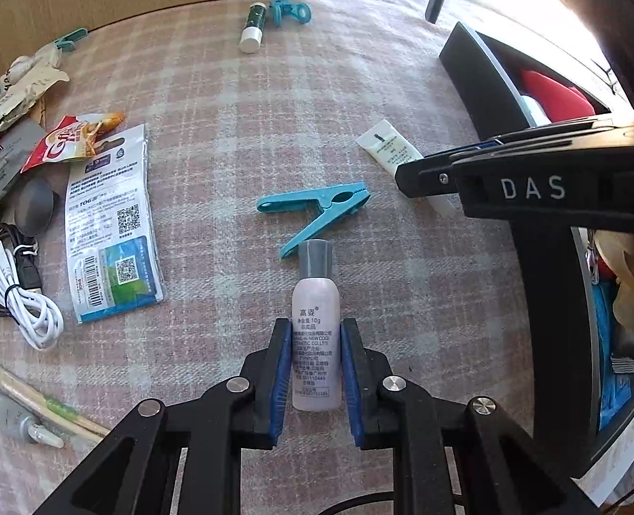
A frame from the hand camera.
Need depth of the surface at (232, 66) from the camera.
16.8 centimeters
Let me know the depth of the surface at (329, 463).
11.4 centimeters
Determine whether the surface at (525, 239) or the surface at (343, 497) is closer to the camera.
the surface at (343, 497)
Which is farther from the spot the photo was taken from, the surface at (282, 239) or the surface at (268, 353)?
the surface at (282, 239)
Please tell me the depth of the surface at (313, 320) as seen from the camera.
11.0 centimeters
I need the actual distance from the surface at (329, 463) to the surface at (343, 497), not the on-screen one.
2.3 centimeters
